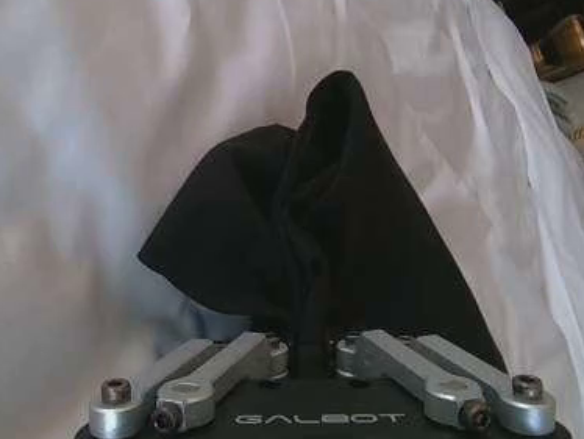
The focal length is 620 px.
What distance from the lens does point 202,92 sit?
0.221 metres

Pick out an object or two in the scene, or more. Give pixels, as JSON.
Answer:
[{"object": "black cloth", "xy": [328, 208]}]

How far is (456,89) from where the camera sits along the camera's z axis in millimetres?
733

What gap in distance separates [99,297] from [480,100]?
2.553ft

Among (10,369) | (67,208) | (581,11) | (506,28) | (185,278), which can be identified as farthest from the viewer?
(581,11)

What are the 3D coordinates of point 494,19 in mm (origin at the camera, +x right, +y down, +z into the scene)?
(477, -472, 1443)

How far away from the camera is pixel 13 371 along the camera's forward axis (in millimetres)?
142

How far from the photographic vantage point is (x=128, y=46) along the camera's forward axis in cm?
19.3

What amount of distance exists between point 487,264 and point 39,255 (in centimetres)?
49.2

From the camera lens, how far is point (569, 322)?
2.667 ft

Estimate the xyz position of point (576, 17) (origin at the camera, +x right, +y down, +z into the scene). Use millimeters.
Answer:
(1137, -806, 2448)

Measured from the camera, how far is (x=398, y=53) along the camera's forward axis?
0.554m

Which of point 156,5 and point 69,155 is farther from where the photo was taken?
point 156,5

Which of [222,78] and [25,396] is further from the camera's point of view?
[222,78]

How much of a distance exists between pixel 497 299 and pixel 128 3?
1.527 ft

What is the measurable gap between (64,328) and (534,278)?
2.301 ft

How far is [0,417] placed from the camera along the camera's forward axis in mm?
137

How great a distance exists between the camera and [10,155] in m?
0.148
